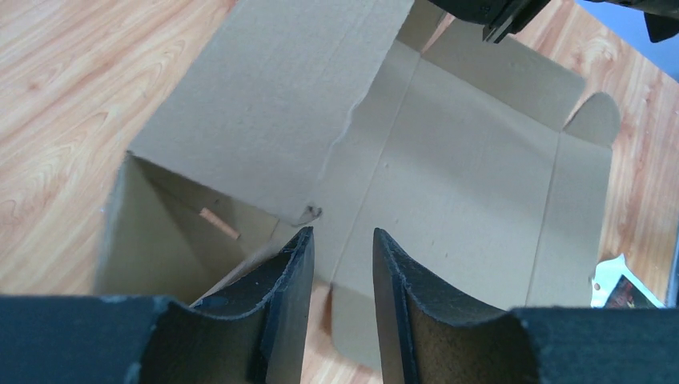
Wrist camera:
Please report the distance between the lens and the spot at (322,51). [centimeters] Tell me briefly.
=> The spot at (322,51) sits 12.6 cm from the camera.
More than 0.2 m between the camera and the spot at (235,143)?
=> Nope.
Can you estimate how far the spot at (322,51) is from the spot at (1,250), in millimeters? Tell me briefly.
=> The spot at (1,250) and the spot at (322,51) are 263 mm apart.
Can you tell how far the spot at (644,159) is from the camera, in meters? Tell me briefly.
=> The z-distance from the camera to the spot at (644,159) is 0.439 m.
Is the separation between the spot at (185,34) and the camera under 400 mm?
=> Yep.
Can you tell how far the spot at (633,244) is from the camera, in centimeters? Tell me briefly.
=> Looking through the camera, the spot at (633,244) is about 39.0 cm away.
